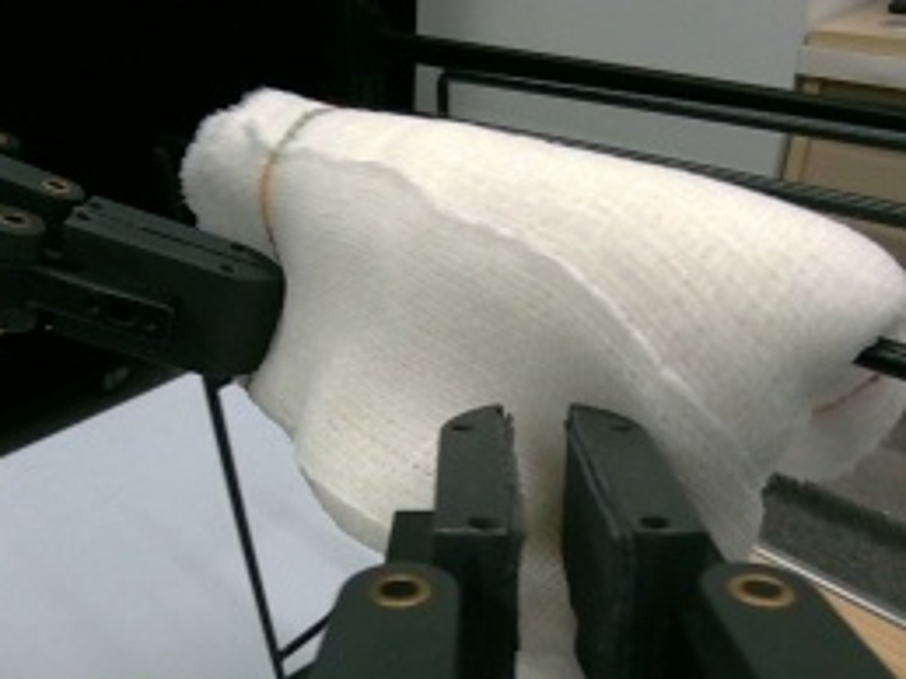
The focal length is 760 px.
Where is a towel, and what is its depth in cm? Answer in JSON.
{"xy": [529, 274], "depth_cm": 11.7}
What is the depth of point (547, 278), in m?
0.12
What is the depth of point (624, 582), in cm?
7.1
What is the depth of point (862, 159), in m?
1.19
